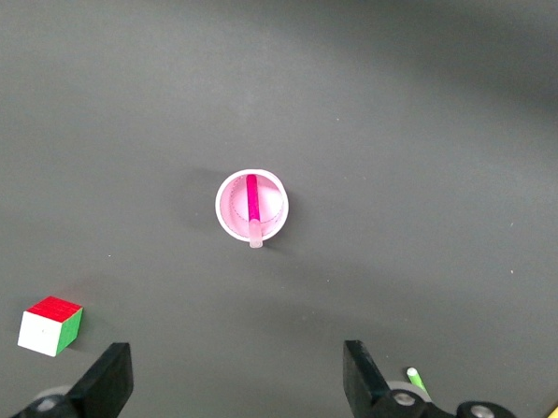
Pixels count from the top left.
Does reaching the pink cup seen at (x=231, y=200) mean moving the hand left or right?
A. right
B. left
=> B
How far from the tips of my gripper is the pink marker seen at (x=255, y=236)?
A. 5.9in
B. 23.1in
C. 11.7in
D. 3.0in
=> C
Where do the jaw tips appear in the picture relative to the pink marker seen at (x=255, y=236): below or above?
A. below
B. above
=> A
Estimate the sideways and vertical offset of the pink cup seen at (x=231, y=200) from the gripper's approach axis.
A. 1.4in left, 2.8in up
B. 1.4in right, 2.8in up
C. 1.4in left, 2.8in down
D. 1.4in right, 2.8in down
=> A
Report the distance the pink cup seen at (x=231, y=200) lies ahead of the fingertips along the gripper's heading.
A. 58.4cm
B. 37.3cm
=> B
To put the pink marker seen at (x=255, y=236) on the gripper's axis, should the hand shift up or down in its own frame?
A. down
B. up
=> B
